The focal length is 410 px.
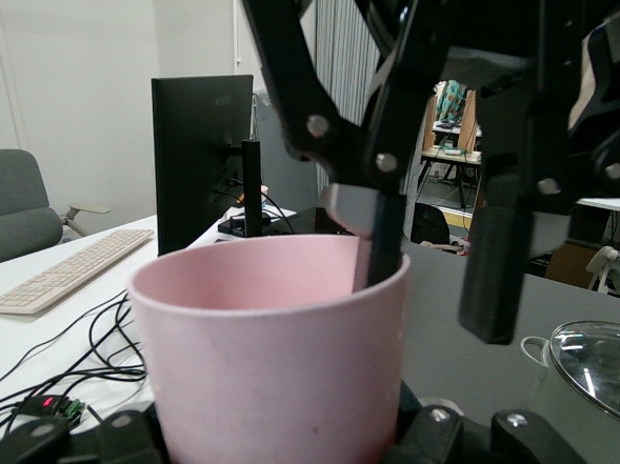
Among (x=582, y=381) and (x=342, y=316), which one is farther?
(x=582, y=381)

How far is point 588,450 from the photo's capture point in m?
0.487

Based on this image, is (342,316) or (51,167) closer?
(342,316)

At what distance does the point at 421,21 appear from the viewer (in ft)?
0.360

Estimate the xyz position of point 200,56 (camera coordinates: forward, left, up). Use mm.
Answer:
(2275, 607, 975)

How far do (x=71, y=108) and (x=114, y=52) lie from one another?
397mm

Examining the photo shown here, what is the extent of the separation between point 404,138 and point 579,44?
5.8cm

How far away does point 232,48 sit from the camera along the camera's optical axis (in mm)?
2141

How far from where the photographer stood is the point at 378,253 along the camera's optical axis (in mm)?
110

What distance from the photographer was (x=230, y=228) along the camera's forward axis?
1232 millimetres

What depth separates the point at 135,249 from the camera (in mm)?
1135

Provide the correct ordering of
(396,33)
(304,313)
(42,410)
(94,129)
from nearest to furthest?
1. (304,313)
2. (396,33)
3. (42,410)
4. (94,129)

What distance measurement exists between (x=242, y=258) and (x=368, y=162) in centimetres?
6.6

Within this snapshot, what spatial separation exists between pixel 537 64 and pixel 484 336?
83 mm

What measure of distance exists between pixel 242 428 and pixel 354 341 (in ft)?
0.097

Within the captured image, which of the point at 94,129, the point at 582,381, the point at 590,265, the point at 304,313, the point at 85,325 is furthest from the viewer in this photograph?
the point at 94,129

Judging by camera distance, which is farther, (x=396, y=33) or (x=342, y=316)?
(x=396, y=33)

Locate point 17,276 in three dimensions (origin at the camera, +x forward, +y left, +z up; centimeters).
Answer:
(97.4, 69.3, -10.5)

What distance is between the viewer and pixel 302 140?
0.106 meters

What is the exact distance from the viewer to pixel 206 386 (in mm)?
84

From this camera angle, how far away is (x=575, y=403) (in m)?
0.498

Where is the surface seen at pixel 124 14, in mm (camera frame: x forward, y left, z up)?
(2228, 1004, 1181)

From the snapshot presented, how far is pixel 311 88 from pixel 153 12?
272.3 cm
